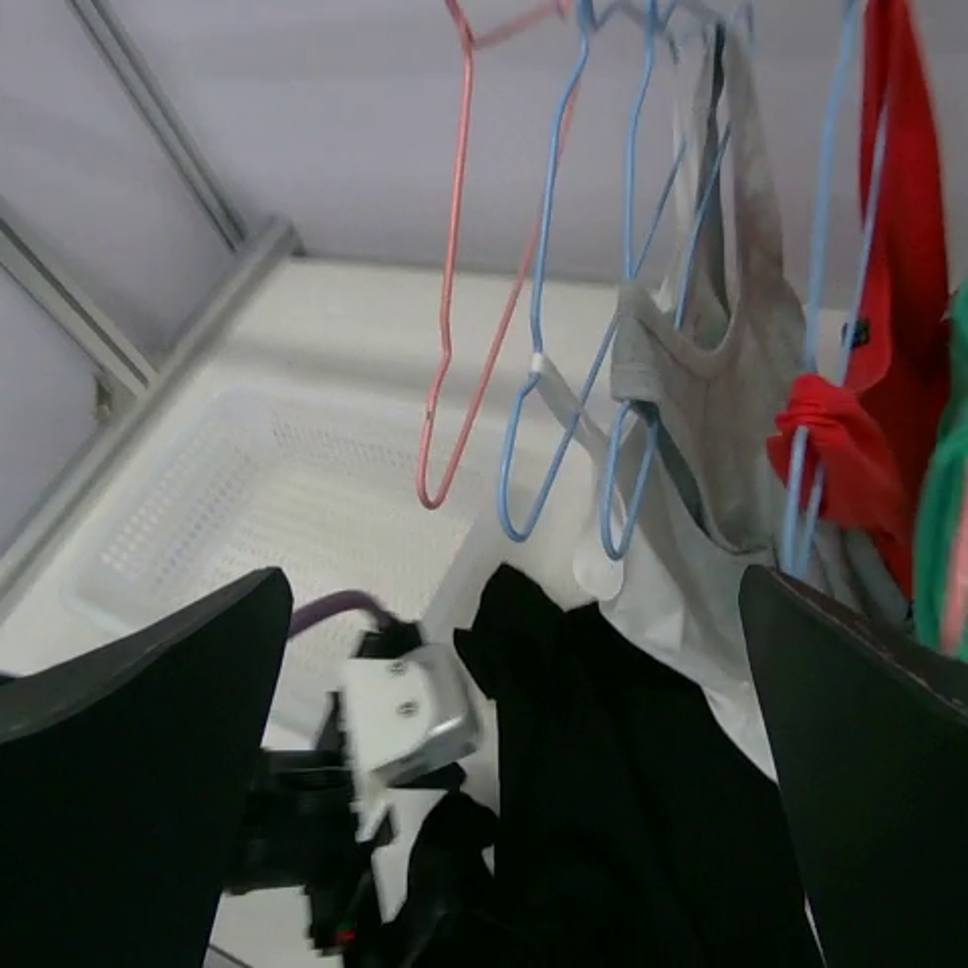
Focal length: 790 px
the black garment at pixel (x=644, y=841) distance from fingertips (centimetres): 42
